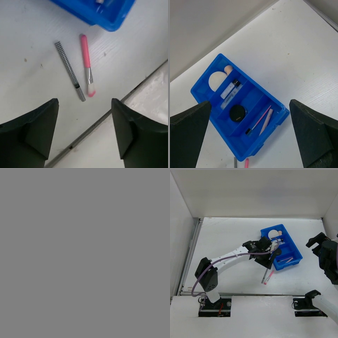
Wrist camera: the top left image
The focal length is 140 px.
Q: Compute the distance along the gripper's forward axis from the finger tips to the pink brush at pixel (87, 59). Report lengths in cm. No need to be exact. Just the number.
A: 11
